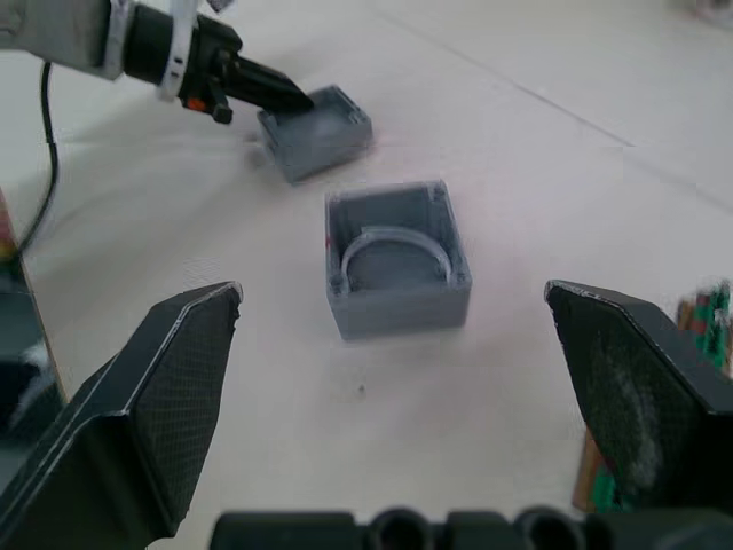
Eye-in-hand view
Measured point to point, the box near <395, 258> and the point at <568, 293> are 184 mm apart.
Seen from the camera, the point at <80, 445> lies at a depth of 56 mm.
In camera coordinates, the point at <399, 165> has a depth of 344 mm.
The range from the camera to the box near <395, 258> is 277 mm.
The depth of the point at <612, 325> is 77 mm.
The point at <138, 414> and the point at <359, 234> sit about 224 mm from each other.
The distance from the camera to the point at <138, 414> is 60 mm.
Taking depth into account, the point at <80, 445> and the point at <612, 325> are 83 mm apart.
